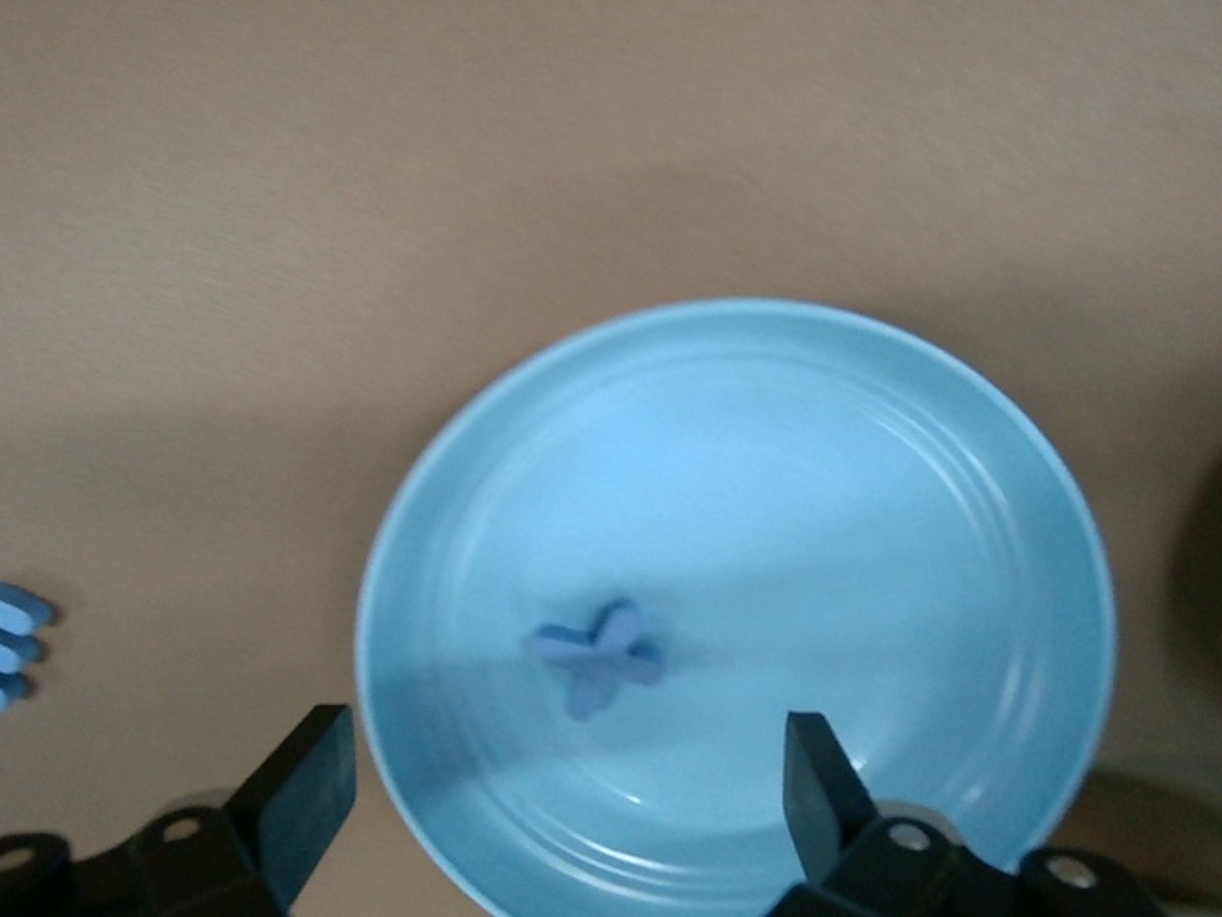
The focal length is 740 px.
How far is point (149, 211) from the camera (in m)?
0.20
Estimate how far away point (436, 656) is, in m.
0.21
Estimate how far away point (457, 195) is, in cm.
19.3
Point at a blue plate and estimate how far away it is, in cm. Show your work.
Position in the image: (829, 526)
Edge pixels: (358, 678), (1099, 537)
Apparent span = √((1099 − 358)² + (678 − 537)²) = 754 px
Physical span ≈ 19.2 cm
Distance from the camera = focal length × physical span ÷ apparent span = 740 × 19.2 ÷ 754 = 18.8 cm
